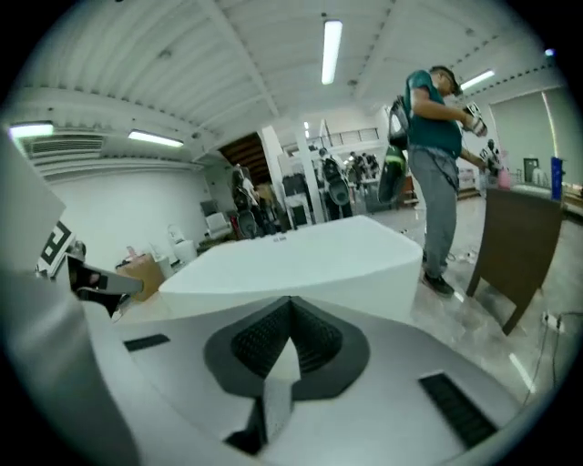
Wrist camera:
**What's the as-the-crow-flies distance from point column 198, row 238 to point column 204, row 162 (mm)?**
2476 millimeters

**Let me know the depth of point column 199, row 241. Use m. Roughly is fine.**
3.88 meters

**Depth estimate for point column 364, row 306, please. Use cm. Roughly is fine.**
47 centimeters

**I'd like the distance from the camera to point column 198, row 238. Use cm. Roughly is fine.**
383 centimeters

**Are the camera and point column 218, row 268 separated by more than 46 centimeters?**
yes

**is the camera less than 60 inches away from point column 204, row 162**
no

